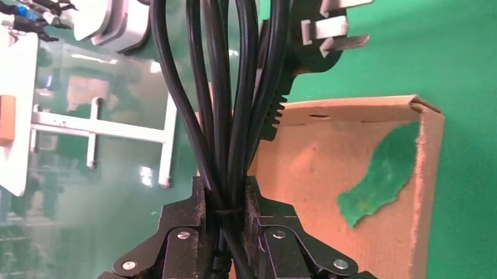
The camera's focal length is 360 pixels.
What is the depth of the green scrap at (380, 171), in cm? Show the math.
True span: about 3.1 cm
Edges: (369, 163), (401, 188)
Apparent span = sqrt((401 - 369)^2 + (188 - 163)^2) = 41 px
Distance from the camera = focal length * true span / apparent span = 360 * 3.1 / 41 = 27.2 cm
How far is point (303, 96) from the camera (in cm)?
35.0
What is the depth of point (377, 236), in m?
0.294
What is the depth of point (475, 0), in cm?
24.8
